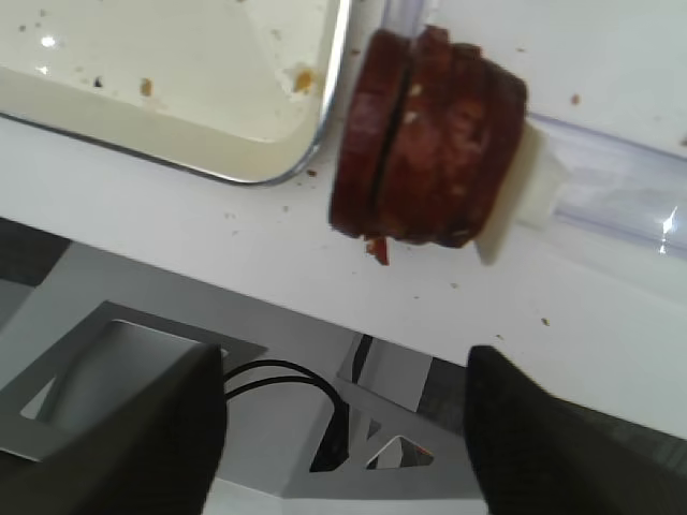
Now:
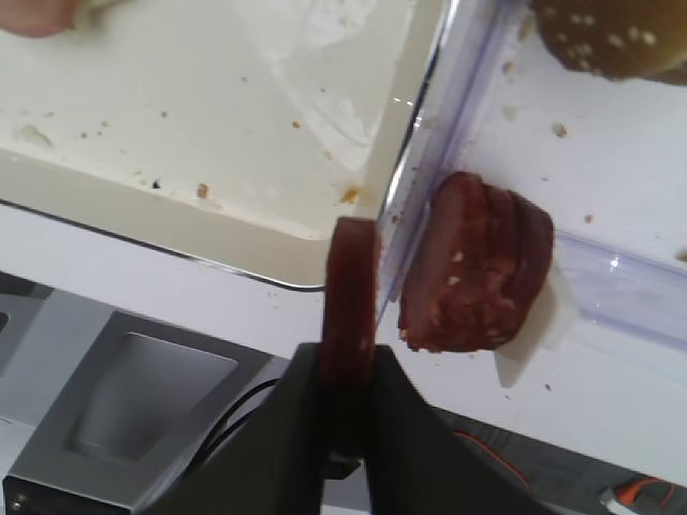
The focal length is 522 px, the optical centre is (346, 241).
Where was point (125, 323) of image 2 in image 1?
[112, 311]
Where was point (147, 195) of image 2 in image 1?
[89, 95]
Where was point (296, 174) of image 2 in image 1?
[245, 60]
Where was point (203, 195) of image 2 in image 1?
[147, 93]
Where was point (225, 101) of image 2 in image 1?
out of view
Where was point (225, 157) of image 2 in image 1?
[168, 44]
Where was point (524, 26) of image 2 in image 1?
out of view
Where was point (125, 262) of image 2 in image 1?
[72, 181]
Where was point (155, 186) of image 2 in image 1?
[96, 84]
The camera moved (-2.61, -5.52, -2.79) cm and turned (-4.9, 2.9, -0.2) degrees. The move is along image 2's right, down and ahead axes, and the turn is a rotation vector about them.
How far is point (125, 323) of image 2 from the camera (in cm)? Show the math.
In image 1: (112, 311)
Lens distortion: small
With the camera's turn undone = (112, 311) rotated by (4.9, -2.9, 0.2) degrees = (81, 266)
Shift in y = 266 - 323 = -57 px
Pixels from centre = 266 - 241 = 25 px
Depth = (focal length * move down - pixels from centre * move ahead) / shift = (522 * (-5.52) - 25 * (-2.79)) / (-57) = (-2881.44 - (-69.75)) / (-57) = -2811.69 / (-57) = 49.3 cm
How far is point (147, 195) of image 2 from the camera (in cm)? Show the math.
In image 1: (89, 95)
Lens distortion: small
With the camera's turn undone = (89, 95) rotated by (4.9, -2.9, 0.2) degrees = (48, 40)
Shift in y = 40 - 195 = -155 px
Pixels from centre = 40 - 241 = -201 px
Depth = (focal length * move down - pixels from centre * move ahead) / shift = (522 * (-5.52) - (-201) * (-2.79)) / (-155) = (-2881.44 - 560.79) / (-155) = -3442.23 / (-155) = 22.2 cm
